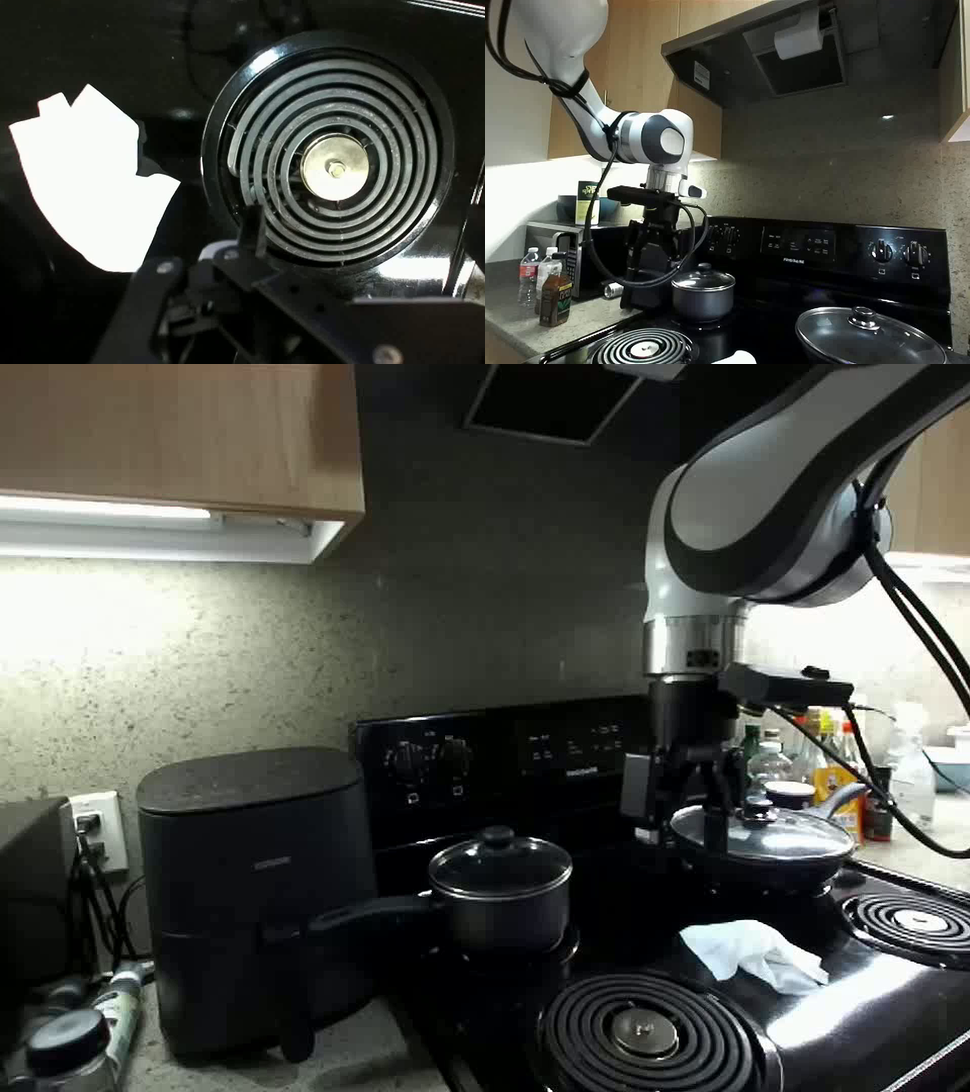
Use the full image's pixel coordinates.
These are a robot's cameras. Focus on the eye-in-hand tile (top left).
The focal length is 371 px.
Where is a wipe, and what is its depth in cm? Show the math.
Position in the image: (89, 187)
Edge pixels: (40, 101), (148, 248)
Apparent size = sqrt((148 - 40)^2 + (248 - 101)^2) = 182 px
Actual size ≈ 15.3 cm
Depth = focal length * actual size / apparent size = 371 * 15.3 / 182 = 31.2 cm
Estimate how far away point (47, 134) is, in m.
0.31
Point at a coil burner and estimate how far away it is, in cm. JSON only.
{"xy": [335, 166], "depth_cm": 33.0}
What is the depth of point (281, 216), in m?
0.34
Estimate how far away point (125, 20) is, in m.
0.29
